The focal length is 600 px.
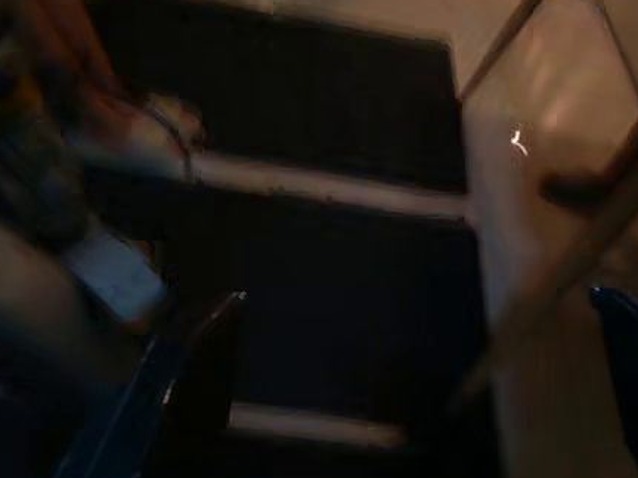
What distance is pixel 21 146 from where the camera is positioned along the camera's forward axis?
0.461 metres

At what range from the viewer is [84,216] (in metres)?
0.534

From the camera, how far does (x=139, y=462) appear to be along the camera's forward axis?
0.233ft

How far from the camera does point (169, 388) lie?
0.264 feet

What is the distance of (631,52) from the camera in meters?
0.733

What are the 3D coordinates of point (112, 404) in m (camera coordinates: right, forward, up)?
(-0.025, 0.076, -0.020)

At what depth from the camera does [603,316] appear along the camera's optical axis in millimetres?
99

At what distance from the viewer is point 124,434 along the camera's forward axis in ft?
0.237

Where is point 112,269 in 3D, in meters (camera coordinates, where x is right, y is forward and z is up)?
(-0.175, 0.526, -0.025)

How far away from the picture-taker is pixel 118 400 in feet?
0.248

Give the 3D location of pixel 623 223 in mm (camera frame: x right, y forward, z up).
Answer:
(389, 723, 19)

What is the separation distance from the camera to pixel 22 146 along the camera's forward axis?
18.18 inches
